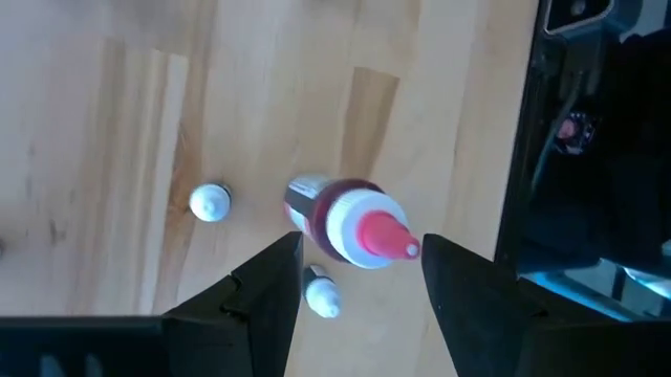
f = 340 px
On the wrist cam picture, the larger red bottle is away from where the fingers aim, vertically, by 0.4 inches up.
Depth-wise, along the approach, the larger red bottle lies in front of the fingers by 0.4 inches.
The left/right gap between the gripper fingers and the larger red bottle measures 0.4 inches left.
